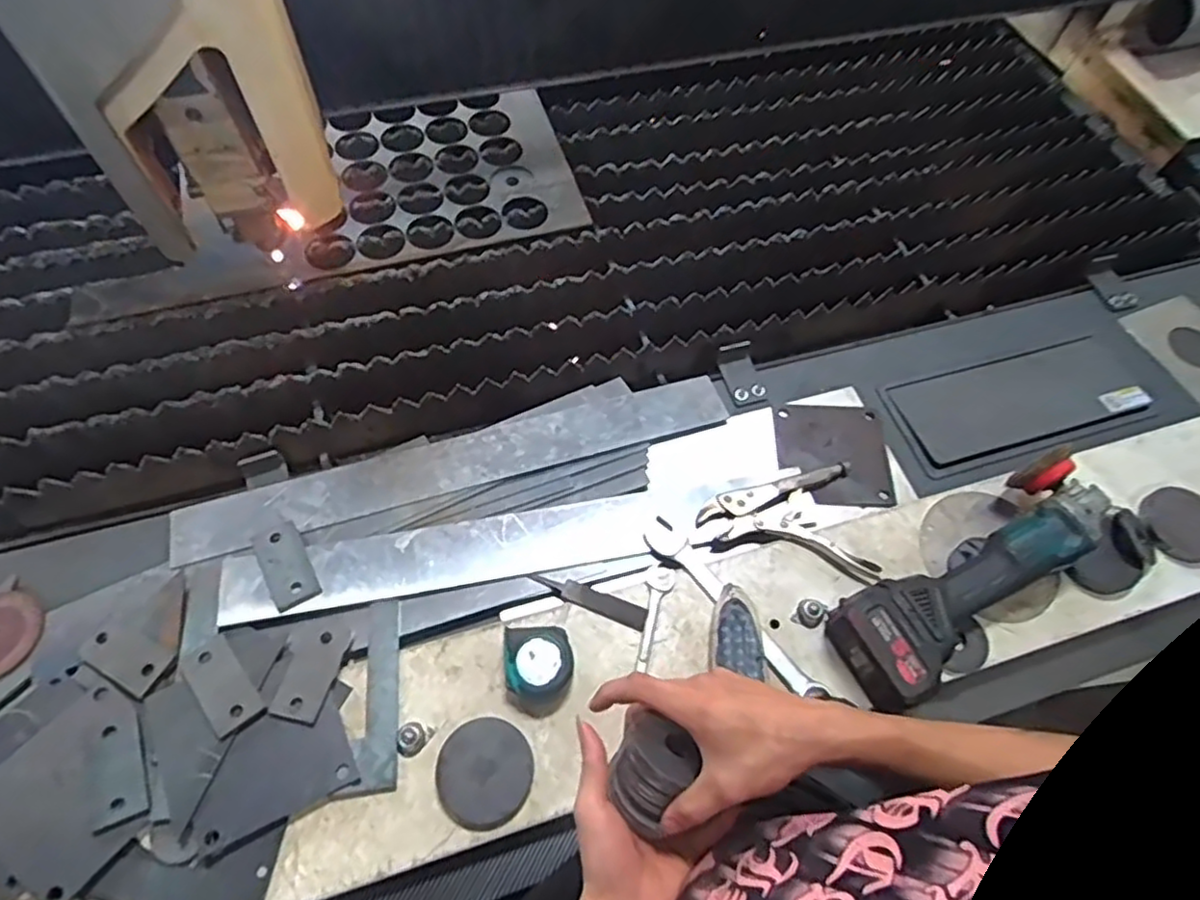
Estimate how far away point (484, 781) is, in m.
0.677
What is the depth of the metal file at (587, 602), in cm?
78.6
